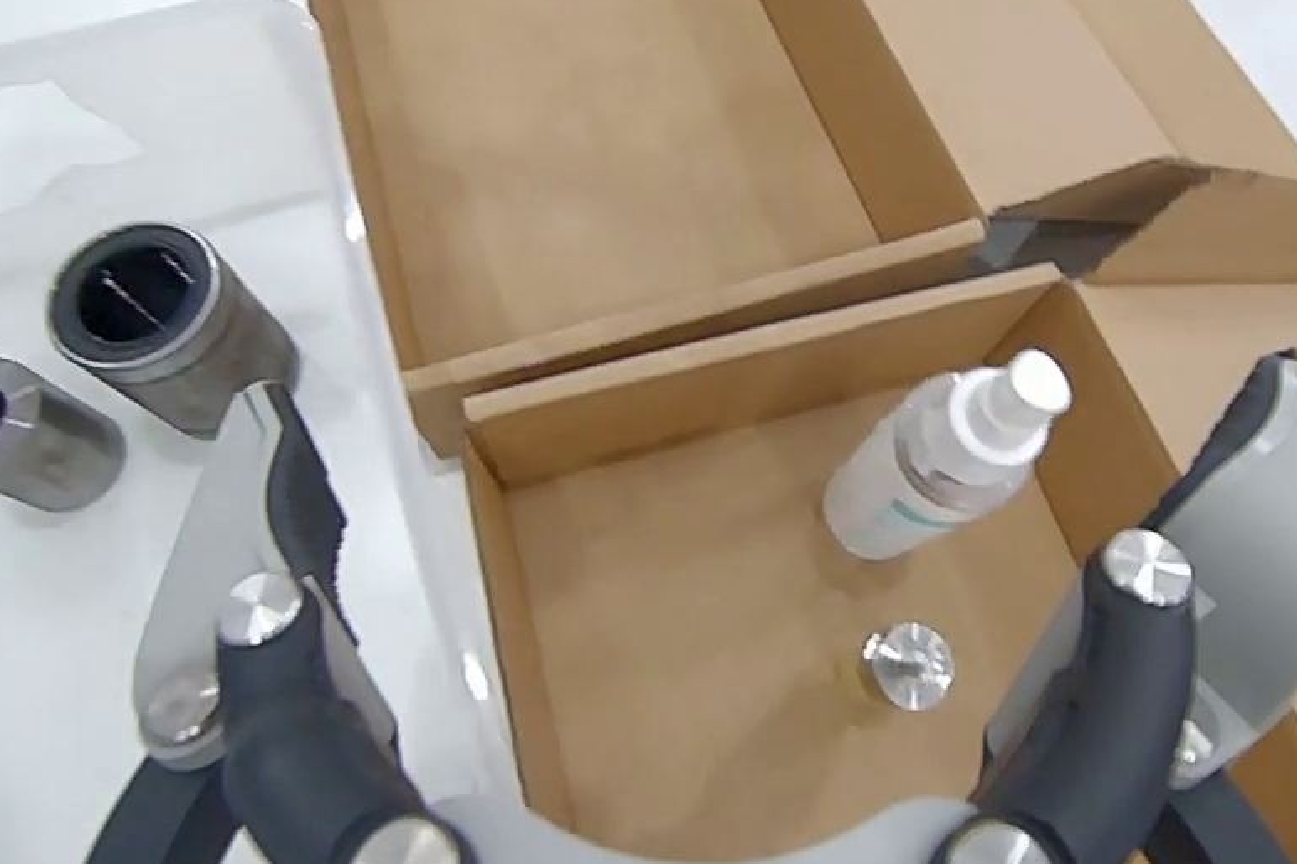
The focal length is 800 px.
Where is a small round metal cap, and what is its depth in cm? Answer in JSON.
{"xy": [908, 656], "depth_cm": 24.6}
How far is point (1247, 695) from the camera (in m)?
0.083
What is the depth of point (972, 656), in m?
0.293
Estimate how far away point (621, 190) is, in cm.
36.1
